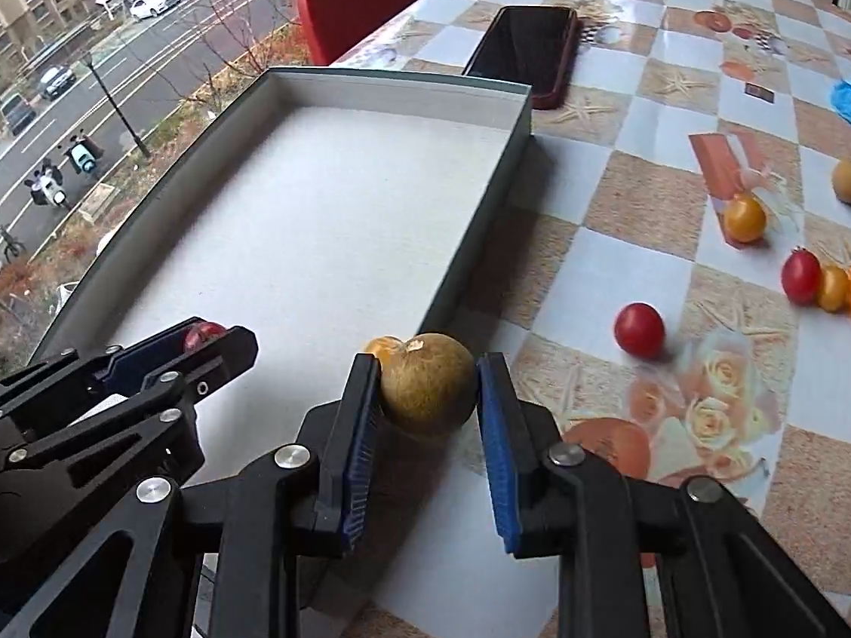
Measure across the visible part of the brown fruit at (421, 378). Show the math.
True size ≈ 2.5 cm
Edges: (418, 335), (425, 434)
Size in pixels = √((425 - 418)² + (434 - 335)²) = 99 px
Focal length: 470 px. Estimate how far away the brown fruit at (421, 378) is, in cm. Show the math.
Depth = focal length · true size / size in pixels = 470 · 2.5 / 99 = 11.9 cm
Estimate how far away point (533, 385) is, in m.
0.18
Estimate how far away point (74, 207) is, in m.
1.68
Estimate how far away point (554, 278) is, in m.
0.21
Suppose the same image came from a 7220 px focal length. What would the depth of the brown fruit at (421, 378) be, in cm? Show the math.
Depth = focal length · true size / size in pixels = 7220 · 2.5 / 99 = 182.3 cm
